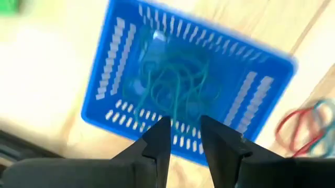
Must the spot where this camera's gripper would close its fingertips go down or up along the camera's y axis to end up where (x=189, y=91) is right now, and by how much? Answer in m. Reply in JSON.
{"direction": "up", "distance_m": 0.024}

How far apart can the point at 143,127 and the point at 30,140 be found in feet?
0.560

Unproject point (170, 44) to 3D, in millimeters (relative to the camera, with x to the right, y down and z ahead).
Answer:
(2, -55, 181)

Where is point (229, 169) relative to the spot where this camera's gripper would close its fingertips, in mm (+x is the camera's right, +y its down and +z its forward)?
(13, 9, -45)

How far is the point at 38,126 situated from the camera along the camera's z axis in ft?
0.709

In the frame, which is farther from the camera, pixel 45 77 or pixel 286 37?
pixel 45 77

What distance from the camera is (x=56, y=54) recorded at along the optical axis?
19.2 cm

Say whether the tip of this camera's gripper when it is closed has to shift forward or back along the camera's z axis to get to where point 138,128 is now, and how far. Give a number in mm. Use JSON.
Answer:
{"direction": "forward", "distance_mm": 52}

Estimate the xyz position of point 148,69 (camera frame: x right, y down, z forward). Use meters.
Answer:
(-0.022, -0.030, 0.189)

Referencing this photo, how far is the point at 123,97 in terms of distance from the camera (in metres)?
0.197

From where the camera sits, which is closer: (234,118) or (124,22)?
(124,22)

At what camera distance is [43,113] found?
21.1 cm

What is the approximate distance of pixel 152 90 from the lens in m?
0.194

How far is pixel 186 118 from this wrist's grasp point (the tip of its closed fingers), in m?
0.093

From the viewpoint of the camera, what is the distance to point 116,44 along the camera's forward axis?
0.150m

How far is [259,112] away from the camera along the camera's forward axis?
5.78 inches

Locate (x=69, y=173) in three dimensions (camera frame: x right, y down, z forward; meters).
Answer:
(-0.020, 0.016, 0.034)

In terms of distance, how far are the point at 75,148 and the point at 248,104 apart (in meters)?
0.218

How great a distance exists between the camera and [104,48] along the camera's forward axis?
13.6cm

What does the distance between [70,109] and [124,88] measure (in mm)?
76

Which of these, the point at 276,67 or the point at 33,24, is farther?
the point at 33,24

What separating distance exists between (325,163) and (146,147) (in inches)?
1.99

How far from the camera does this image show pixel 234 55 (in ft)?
0.554

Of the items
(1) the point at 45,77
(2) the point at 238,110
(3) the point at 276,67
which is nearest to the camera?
(3) the point at 276,67

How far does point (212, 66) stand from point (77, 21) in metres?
0.155

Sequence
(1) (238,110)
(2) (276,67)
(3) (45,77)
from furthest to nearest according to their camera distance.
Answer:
(3) (45,77)
(1) (238,110)
(2) (276,67)

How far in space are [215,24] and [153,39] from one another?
0.067m
